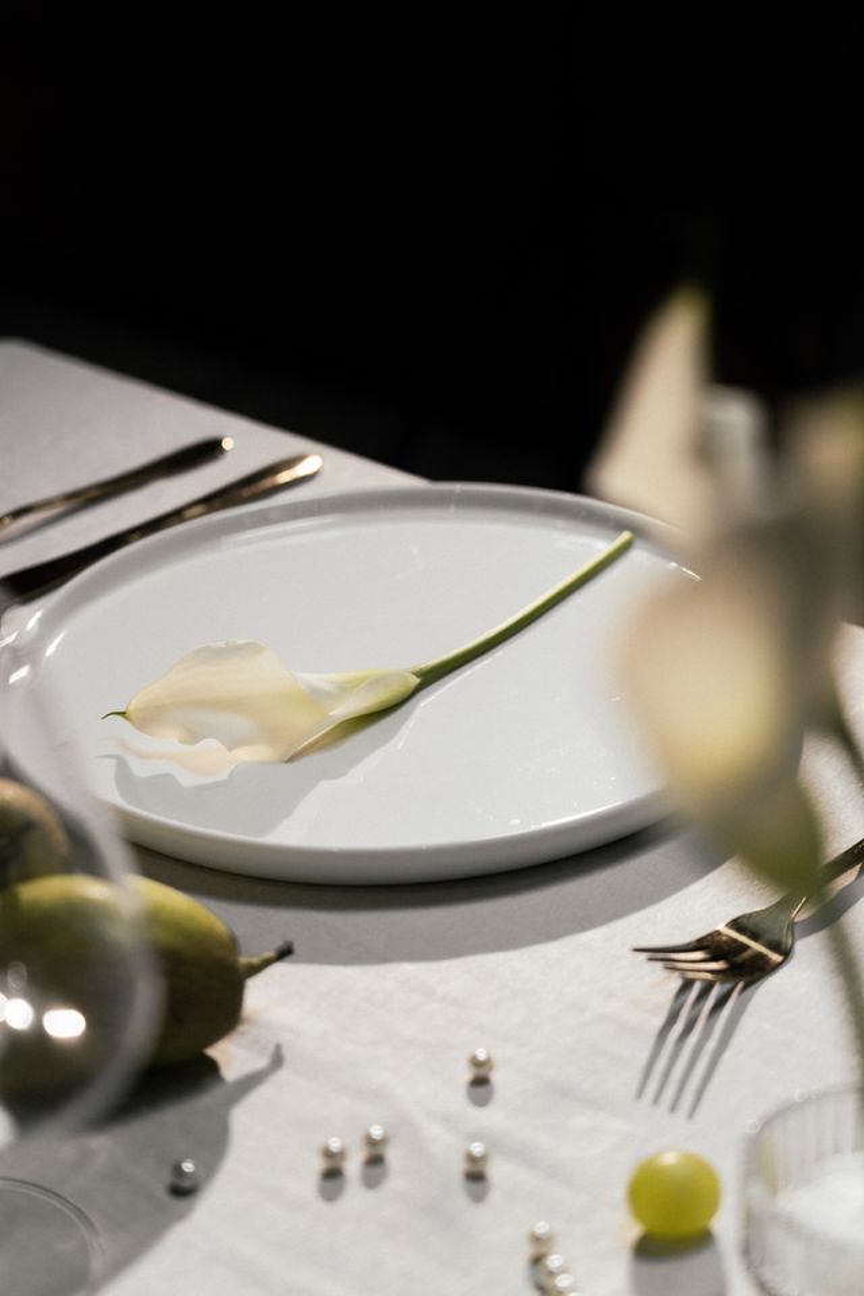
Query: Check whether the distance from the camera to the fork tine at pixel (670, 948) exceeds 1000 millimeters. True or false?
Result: False
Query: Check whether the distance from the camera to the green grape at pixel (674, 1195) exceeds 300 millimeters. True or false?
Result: True
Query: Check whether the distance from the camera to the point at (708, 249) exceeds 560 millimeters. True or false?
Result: False
